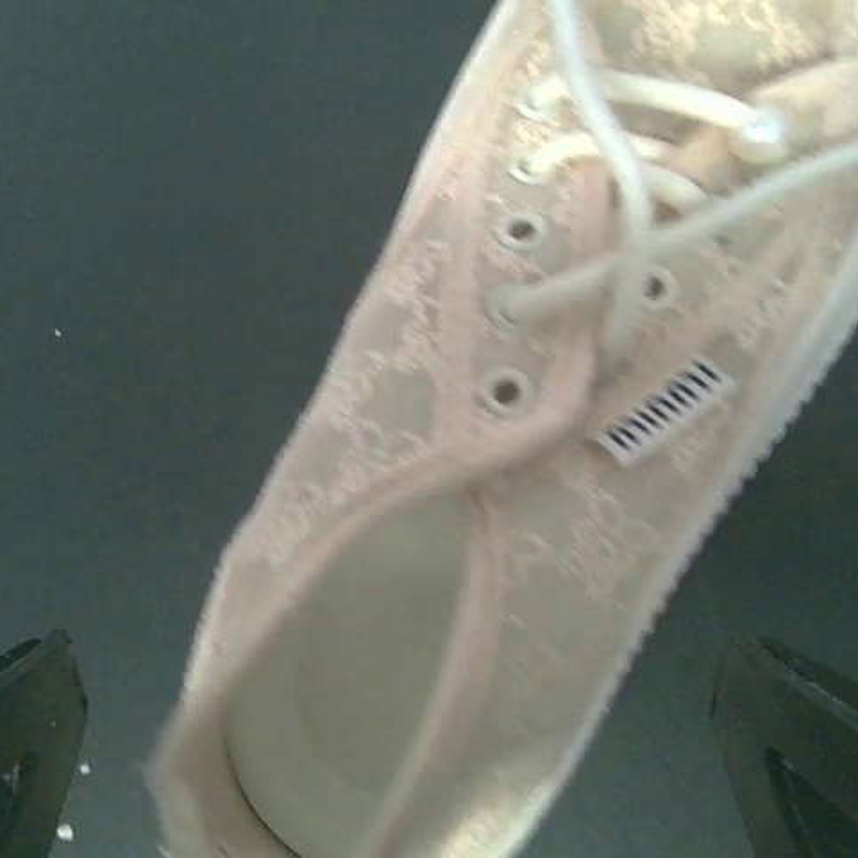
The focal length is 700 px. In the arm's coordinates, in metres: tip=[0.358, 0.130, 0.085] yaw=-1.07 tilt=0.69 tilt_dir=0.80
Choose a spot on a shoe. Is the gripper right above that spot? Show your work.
Shoe: at (664, 195)
Spot straight below the gripper: (428, 656)
Offset right in the picture: about 0.043 m
Offset up in the picture: about 0.078 m
Picture right, in the arm's axes = (cos(yaw), sin(yaw)) = (cos(-1.07), sin(-1.07)) = (0.480, -0.877)
Picture up, in the arm's axes = (-sin(yaw), cos(yaw)) = (0.877, 0.480)
Move = offset right * picture right + offset up * picture up = 0.043 * (0.480, -0.877) + 0.078 * (0.877, 0.480) = (0.089, 0.000) m
New position = tip + move = (0.358, 0.130) + (0.089, 0.000) = (0.447, 0.130) m
Length of the move = sqrt(0.089^2 + 0.000^2) = 0.089 m
Lined up (within 0.02 m)? 0.089 >= 0.02, so no
